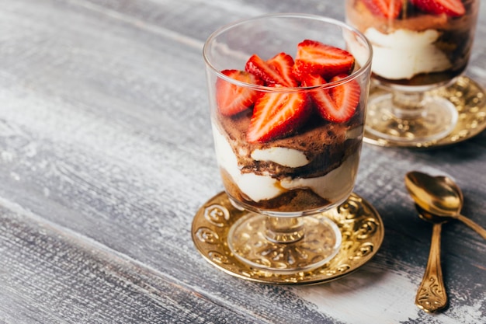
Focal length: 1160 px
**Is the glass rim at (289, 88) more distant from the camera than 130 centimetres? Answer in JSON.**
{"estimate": false}

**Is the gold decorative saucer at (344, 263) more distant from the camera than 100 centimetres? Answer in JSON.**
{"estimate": false}

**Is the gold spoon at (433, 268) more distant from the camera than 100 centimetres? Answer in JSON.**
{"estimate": false}

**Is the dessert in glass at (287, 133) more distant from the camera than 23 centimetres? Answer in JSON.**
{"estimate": true}

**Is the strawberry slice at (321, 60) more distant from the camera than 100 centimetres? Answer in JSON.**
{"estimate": false}

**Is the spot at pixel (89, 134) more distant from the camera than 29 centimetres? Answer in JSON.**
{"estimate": true}

